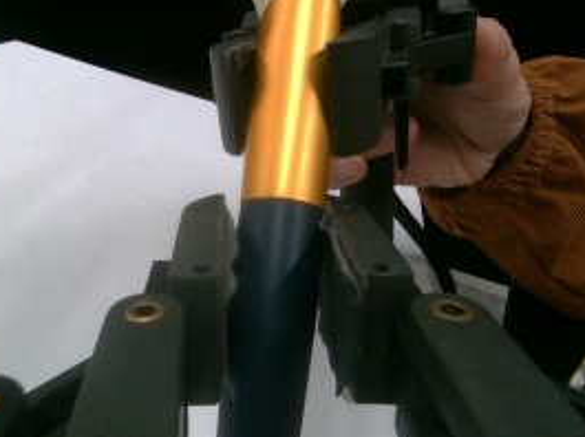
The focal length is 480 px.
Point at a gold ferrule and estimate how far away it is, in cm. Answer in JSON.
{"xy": [288, 133], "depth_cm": 8.5}
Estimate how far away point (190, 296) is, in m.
0.071
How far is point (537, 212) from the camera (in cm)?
24.2
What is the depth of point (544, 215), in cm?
24.0
